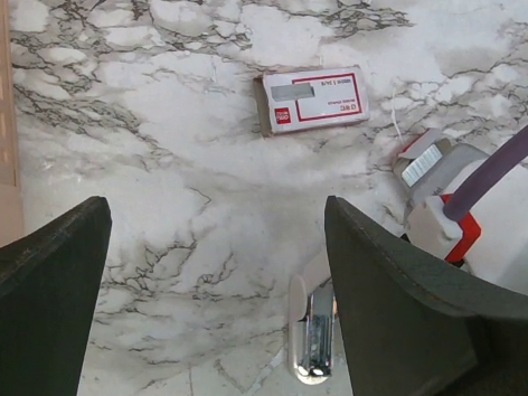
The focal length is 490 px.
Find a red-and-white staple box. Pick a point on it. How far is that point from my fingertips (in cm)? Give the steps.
Where the fingertips would meet: pixel (215, 208), depth: about 14.9 cm
Red-and-white staple box: pixel (312, 100), depth: about 30.5 cm
Forward = object depth - fingertip depth = 30.5 - 14.9 = 15.6 cm
Right of the fingertips: about 5.3 cm
Down from the fingertips: about -4.8 cm
Total distance = sqrt(forward^2 + right^2 + down^2) = sqrt(15.6^2 + 5.3^2 + (-4.8)^2) = 17.2 cm
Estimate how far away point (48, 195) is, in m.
0.277
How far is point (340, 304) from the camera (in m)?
0.125
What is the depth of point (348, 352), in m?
0.117
